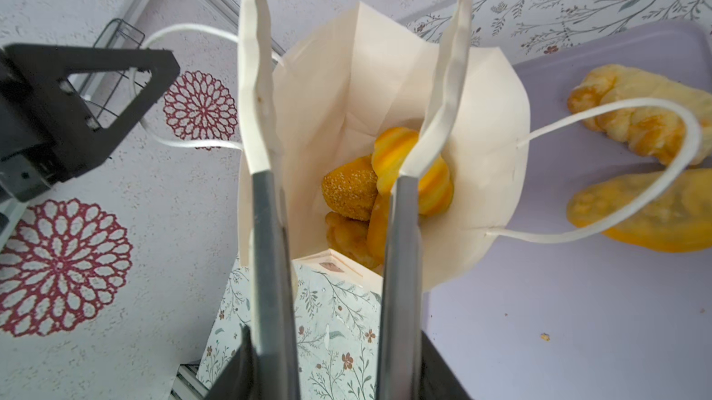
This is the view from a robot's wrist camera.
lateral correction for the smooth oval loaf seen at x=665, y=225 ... 10.1 in right
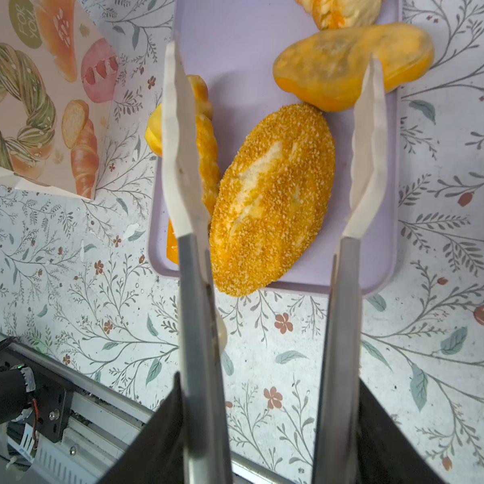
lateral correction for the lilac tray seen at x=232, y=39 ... 1.6 in left
